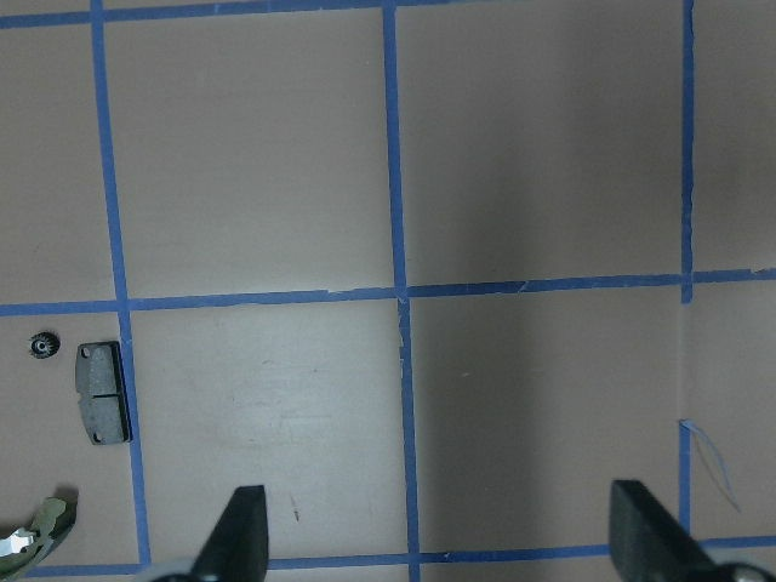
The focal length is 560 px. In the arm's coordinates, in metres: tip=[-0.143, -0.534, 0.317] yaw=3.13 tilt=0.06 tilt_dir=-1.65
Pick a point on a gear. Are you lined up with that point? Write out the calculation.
Gear: pixel (44, 344)
Going straight down, the gripper lands at: (407, 341)
Error right in the picture: about -0.314 m
Error up in the picture: about 0.004 m
Picture right, in the arm's axes = (cos(yaw), sin(yaw)) = (cos(3.13), sin(3.13)) = (-1.000, 0.012)
Picture up, in the arm's axes = (-sin(yaw), cos(yaw)) = (-0.012, -1.000)
Move = error right * picture right + error up * picture up = -0.314 * (-1.000, 0.012) + 0.004 * (-0.012, -1.000) = (0.314, -0.008) m
Target = tip + move = (-0.143, -0.534) + (0.314, -0.008) = (0.171, -0.542) m
Length of the move = sqrt(0.314^2 + (-0.008)^2) = 0.314 m
Lined up (within 0.02 m)? 0.314 >= 0.02, so no
